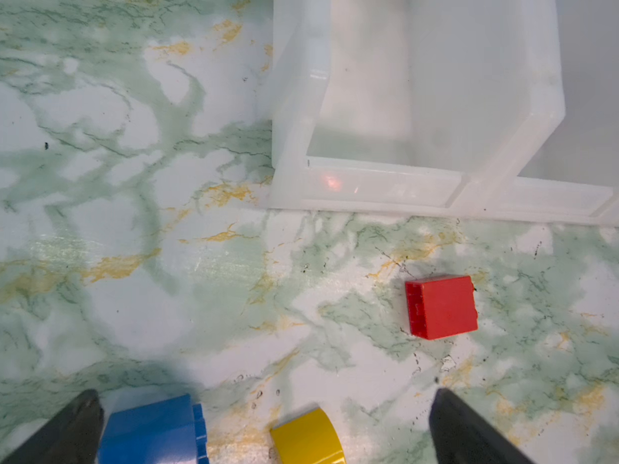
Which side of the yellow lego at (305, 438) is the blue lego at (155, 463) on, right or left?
left
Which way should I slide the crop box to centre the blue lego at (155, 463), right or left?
left
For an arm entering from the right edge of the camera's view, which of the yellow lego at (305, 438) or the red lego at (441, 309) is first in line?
the red lego
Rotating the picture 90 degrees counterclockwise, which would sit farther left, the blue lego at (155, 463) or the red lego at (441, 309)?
the red lego
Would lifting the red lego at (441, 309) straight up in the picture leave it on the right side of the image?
yes
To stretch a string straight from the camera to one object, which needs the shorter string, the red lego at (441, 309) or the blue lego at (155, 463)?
the blue lego
